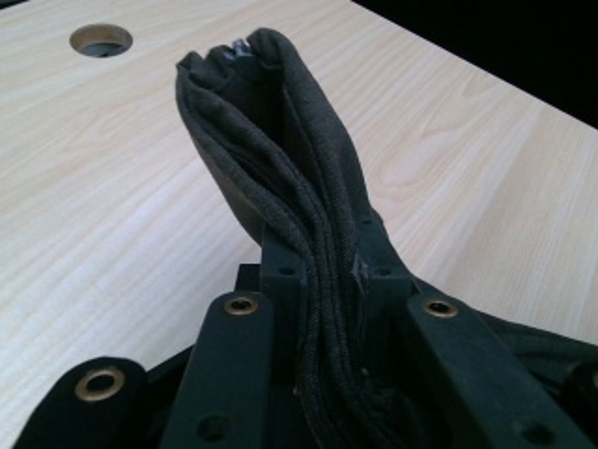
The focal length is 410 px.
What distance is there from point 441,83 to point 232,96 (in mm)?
330

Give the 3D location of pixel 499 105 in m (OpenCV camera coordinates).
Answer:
(0.185, -0.109, 0.379)

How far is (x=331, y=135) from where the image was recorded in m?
0.101

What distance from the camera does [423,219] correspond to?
0.923 feet

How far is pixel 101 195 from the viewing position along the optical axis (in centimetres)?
24.5

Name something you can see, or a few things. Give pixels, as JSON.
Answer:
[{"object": "gathered cloth", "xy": [281, 141]}]

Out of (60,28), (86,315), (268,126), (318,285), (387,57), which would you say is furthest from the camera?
(387,57)

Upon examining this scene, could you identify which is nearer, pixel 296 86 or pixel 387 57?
pixel 296 86

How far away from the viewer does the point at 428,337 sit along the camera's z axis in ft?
0.215

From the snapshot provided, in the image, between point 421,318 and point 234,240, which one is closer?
point 421,318

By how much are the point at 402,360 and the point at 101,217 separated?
21.3 centimetres

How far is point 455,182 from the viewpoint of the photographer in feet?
1.011

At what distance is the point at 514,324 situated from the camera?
24.5 cm

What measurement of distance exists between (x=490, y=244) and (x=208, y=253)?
7.42 inches

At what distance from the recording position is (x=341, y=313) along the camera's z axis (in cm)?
9.0

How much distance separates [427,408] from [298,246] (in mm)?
42

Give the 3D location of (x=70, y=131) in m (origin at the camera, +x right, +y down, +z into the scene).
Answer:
(-0.156, -0.063, 0.270)

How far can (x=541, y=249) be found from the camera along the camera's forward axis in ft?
0.936
